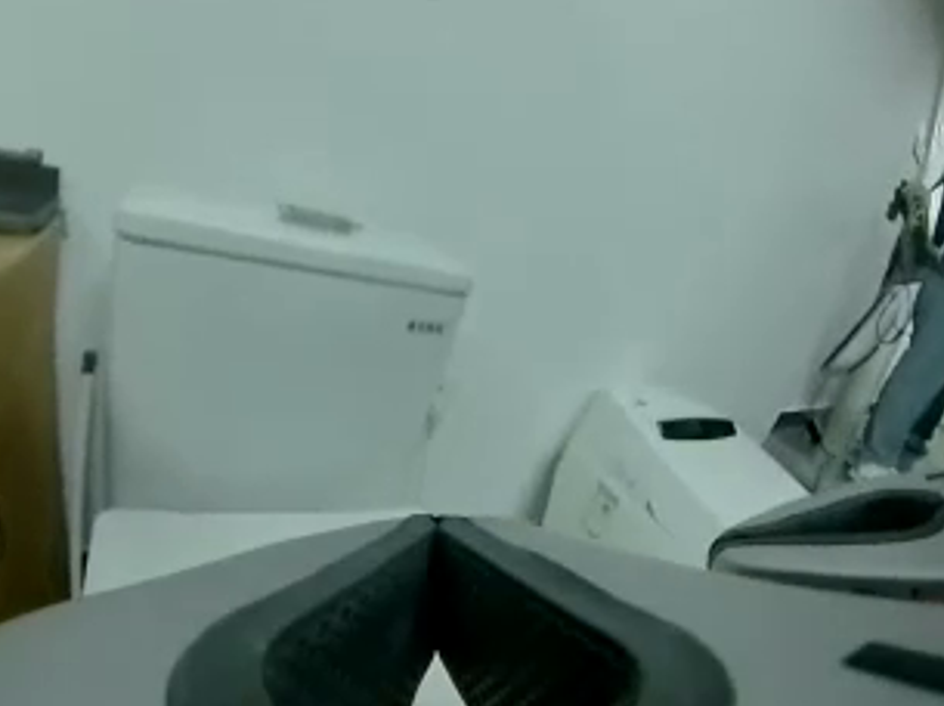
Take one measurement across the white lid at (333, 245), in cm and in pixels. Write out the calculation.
Actual size: about 33.3 cm
Edge pixels: (119, 211), (458, 266)
Apparent size = sqrt((458 - 119)^2 + (266 - 211)^2) = 343 px
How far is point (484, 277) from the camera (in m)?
0.76
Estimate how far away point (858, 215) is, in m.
1.30
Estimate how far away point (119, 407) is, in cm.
38.4
